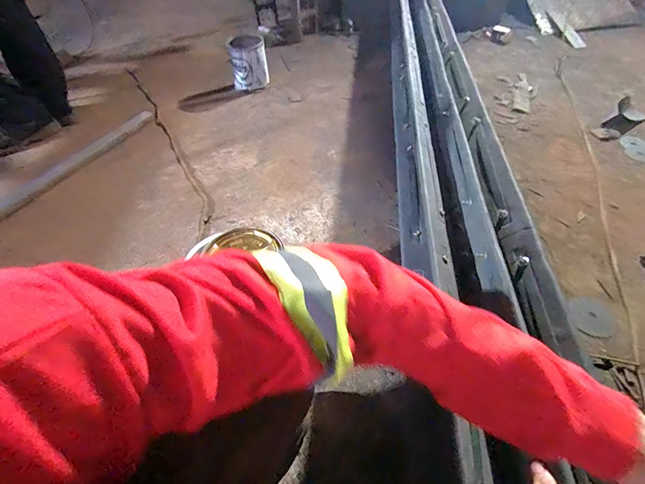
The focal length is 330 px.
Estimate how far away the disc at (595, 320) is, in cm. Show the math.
Edge pixels: (567, 302), (616, 331)
Real span ~ 12.9 cm
Span in pixels = sqrt((616 - 567)**2 + (331 - 302)**2) = 57 px
Depth = focal length * real span / span in pixels = 330 * 12.9 / 57 = 74.7 cm
